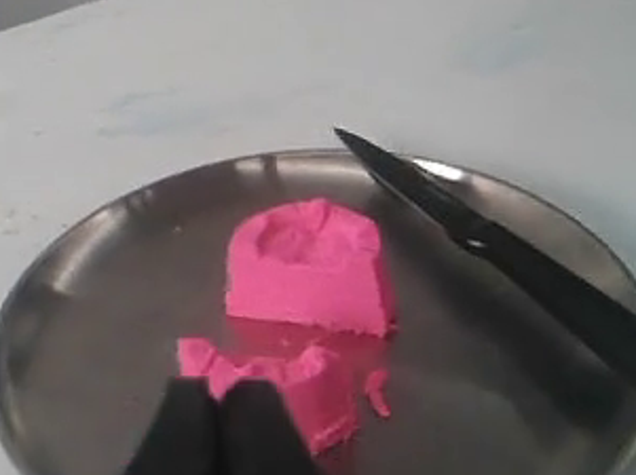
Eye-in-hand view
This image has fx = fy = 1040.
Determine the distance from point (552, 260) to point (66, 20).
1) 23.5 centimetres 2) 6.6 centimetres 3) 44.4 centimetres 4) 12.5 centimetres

3

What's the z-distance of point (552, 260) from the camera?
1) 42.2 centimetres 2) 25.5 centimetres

1

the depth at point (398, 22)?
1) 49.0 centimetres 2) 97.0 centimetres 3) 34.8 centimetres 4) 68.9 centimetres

4

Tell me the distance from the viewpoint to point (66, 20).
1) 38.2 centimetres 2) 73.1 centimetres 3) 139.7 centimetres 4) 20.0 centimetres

2

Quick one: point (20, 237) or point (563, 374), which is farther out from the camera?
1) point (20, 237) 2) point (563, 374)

1

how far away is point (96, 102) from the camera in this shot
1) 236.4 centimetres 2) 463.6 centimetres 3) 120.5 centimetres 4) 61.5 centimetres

4

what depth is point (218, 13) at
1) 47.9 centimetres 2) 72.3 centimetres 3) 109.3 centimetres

2

